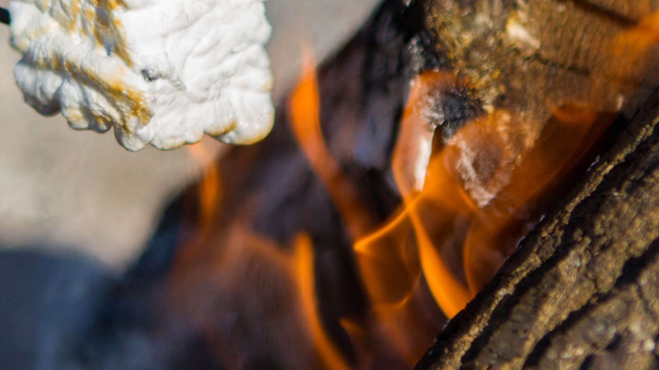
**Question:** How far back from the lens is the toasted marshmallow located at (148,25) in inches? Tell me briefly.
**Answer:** The toasted marshmallow located at (148,25) sits about 4.3 inches away.

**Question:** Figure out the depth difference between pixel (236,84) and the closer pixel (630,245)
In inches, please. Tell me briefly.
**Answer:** 0.9 inches.

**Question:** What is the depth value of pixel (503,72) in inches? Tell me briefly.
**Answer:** Looks like 4.7 inches.

